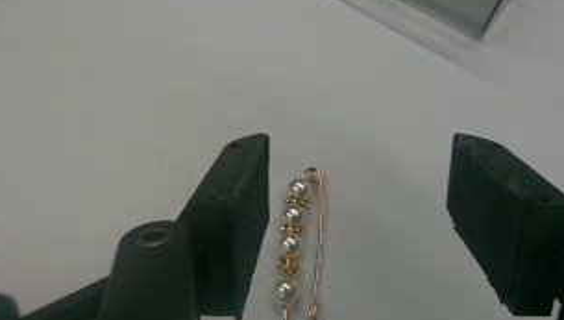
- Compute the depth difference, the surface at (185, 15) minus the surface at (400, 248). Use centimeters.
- 6.5 centimetres, approximately.
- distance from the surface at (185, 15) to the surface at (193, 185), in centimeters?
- About 11.0 centimetres.
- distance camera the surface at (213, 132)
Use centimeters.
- Maybe 20.8 centimetres.
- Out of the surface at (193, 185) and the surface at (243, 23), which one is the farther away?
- The surface at (243, 23), I'd say.
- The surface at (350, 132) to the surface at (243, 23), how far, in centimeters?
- Best guess: 9.6 centimetres.
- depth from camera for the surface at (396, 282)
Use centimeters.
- Close to 17.2 centimetres.
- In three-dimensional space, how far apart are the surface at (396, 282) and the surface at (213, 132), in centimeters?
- Best guess: 11.3 centimetres.
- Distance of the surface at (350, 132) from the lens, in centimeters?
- The surface at (350, 132) sits about 20.5 centimetres away.
